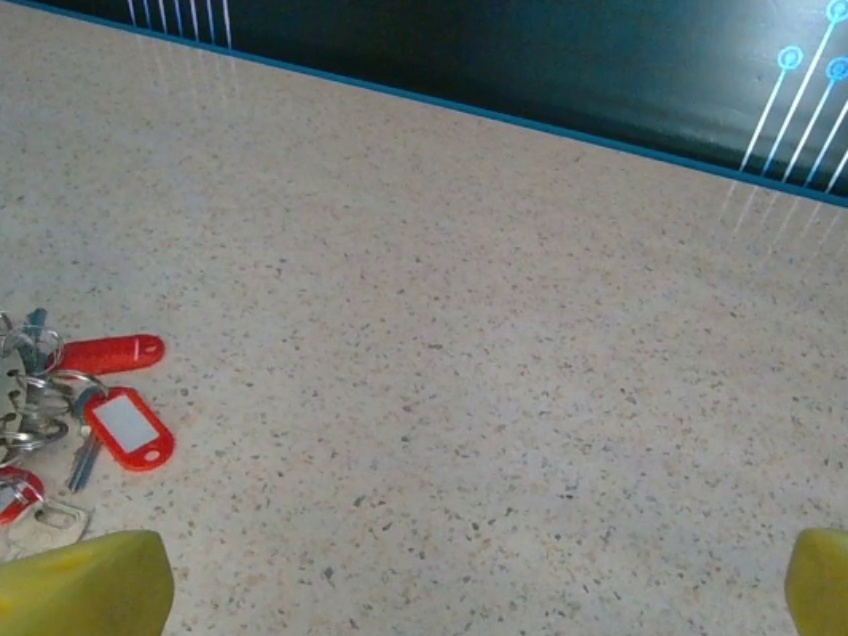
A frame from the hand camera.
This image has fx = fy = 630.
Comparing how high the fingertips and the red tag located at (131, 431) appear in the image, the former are lower.
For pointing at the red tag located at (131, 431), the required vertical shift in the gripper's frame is down.
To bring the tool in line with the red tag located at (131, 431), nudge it left.
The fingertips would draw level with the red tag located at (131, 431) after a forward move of 14.6 cm.
